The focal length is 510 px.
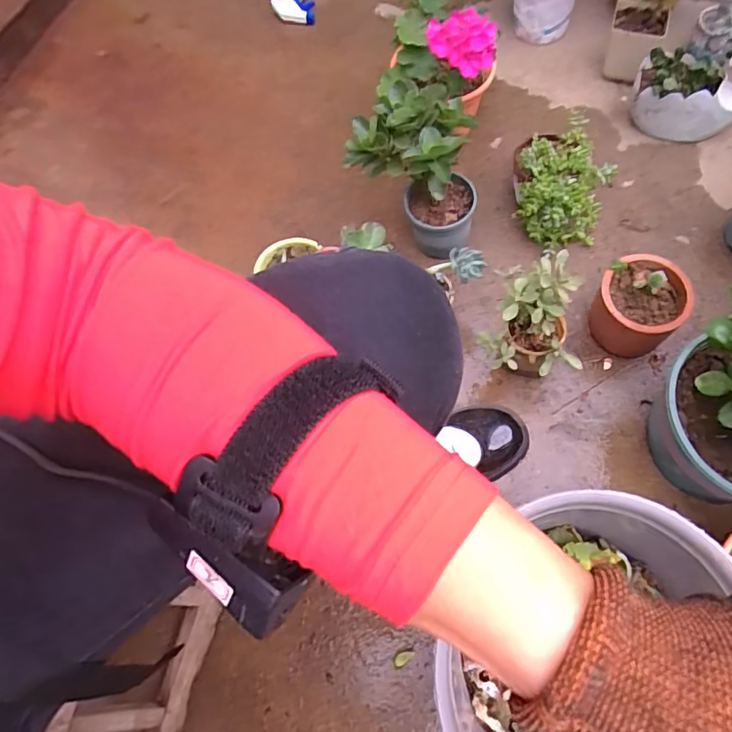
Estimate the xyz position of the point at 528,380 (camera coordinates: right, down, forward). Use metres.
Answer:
(0.244, 0.021, 0.729)

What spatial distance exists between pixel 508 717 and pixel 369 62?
3.468 ft

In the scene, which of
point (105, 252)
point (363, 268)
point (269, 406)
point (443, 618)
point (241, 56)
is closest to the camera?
point (443, 618)

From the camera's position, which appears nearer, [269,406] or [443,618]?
[443,618]

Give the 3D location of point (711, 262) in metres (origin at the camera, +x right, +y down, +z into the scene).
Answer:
(0.562, -0.169, 0.750)

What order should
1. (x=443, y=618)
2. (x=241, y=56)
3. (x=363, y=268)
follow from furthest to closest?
(x=241, y=56) > (x=363, y=268) > (x=443, y=618)

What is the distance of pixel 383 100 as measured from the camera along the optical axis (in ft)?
2.109

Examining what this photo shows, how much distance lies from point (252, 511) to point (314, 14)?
119.4 centimetres

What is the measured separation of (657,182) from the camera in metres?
0.809

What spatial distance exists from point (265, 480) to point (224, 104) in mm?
1081

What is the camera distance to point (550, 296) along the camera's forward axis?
1.848 feet

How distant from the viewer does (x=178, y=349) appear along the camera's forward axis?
0.190 meters

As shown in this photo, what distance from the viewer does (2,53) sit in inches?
45.47

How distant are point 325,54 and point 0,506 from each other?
3.198ft

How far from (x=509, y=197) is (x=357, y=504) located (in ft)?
2.604

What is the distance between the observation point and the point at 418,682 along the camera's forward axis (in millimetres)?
615

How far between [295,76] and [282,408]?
0.996 metres

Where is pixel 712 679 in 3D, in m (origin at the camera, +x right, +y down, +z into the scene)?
(0.090, 0.081, 0.123)

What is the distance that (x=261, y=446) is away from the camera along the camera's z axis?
17.7cm

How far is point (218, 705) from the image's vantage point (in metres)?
0.648

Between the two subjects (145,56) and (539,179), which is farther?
(145,56)

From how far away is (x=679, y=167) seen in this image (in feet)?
2.656

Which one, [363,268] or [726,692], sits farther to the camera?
[363,268]
